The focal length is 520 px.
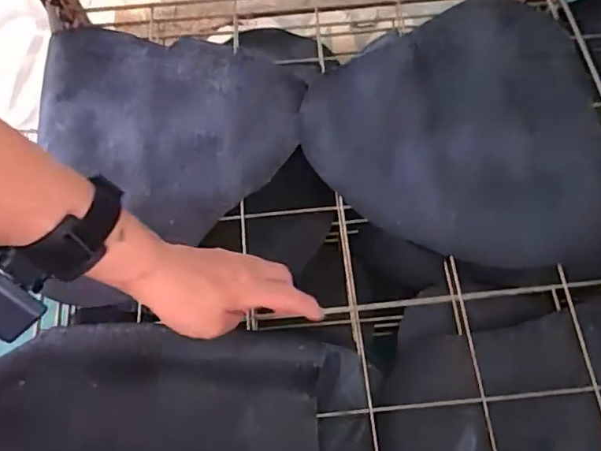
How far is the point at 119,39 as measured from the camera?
24.95 inches

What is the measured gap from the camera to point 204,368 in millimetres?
453

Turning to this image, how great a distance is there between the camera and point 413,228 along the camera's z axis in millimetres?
507

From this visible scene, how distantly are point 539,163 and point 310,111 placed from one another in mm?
251

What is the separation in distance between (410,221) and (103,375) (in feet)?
1.027

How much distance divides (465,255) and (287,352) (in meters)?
0.195

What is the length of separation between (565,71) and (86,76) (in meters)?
0.549

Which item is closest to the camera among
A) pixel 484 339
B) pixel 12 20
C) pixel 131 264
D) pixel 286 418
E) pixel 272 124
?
pixel 131 264

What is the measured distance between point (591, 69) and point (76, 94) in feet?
1.937

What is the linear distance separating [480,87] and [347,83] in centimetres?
15.0

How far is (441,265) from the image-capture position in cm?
53.7

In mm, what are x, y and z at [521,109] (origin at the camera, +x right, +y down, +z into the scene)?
(247, -130, 580)

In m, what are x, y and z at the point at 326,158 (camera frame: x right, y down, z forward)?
(0.028, -0.070, 0.552)

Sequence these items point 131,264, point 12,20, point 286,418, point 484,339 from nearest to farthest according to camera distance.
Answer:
1. point 131,264
2. point 286,418
3. point 484,339
4. point 12,20

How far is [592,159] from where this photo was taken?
547mm

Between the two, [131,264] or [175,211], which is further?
[175,211]

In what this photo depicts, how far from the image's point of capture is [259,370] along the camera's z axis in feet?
1.474

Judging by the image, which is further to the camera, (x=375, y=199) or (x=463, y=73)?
(x=463, y=73)

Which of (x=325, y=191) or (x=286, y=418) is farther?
(x=325, y=191)

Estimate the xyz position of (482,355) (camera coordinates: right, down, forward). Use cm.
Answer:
(17.3, 12.4, 49.1)

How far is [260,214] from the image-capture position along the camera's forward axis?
0.532 metres

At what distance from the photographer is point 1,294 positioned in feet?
1.047

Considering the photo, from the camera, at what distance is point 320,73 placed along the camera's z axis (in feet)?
1.990
